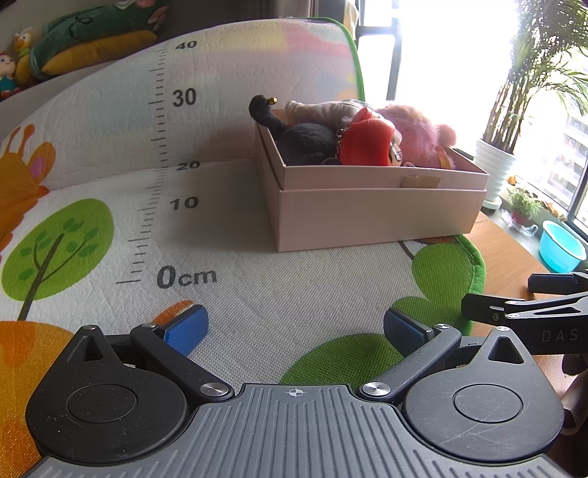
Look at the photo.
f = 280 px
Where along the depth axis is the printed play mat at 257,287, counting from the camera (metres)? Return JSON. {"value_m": 0.179}
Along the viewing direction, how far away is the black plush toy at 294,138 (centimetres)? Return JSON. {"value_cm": 23.0}
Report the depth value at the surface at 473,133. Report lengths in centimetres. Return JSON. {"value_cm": 180.5}
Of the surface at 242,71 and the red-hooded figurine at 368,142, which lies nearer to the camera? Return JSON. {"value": "red-hooded figurine at 368,142"}
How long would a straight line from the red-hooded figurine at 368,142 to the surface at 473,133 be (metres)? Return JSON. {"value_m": 2.315}
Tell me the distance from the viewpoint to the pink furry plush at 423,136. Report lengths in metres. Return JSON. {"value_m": 0.233}
